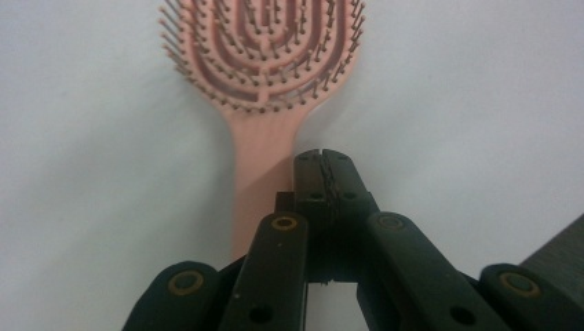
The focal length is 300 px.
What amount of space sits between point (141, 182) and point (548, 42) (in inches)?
7.13

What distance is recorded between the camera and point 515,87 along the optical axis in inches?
4.85

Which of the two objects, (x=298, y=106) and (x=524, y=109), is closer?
(x=298, y=106)

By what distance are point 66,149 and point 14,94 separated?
0.03 meters

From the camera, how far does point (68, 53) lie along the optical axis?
0.424 ft

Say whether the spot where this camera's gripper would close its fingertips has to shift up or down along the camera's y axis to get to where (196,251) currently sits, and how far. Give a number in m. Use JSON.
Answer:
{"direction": "down", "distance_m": 0.030}

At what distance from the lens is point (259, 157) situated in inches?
3.79

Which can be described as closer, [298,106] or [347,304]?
[298,106]

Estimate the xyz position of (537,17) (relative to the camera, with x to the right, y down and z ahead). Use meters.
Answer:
(0.101, -0.061, 0.122)

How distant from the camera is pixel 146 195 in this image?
130 mm

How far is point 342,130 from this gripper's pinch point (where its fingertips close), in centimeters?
2.8

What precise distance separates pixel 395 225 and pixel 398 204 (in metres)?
0.06

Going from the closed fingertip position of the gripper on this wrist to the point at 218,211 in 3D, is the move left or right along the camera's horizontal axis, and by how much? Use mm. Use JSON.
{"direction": "left", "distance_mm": 41}

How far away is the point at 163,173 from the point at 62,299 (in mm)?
74

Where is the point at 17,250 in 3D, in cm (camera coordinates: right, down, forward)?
(-12.3, 3.8, 13.2)

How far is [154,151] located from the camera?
0.13 metres

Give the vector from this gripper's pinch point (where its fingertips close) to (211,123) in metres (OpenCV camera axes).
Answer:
(-0.044, -0.026, 0.014)

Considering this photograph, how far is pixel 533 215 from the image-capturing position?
125 millimetres

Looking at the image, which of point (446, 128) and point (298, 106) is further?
point (446, 128)

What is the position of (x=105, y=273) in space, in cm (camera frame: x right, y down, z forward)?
(-8.3, 4.8, 13.1)

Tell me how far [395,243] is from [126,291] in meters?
0.12

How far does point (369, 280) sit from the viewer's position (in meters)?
0.07

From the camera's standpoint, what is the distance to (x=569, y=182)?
12.4cm

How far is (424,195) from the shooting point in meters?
0.13

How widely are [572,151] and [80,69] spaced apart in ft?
0.69
